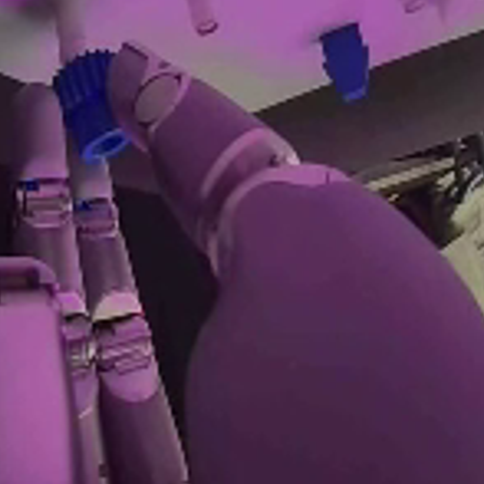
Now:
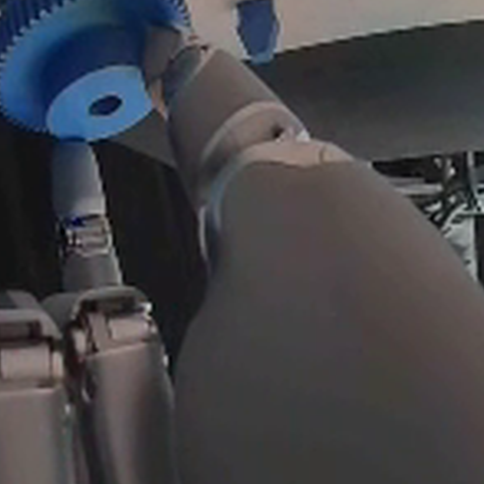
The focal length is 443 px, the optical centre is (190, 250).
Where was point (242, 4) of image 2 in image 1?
[325, 37]
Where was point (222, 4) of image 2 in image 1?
[306, 40]
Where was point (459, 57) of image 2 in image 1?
out of view
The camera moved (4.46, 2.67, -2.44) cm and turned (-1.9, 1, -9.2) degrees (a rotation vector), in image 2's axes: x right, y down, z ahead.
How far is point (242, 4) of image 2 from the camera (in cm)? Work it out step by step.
In image 1: (325, 37)
Lens distortion: too large to triangulate
Depth ≈ 20.8 cm
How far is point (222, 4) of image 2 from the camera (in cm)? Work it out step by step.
In image 1: (306, 40)
Lens distortion: too large to triangulate
Depth ≈ 21.1 cm
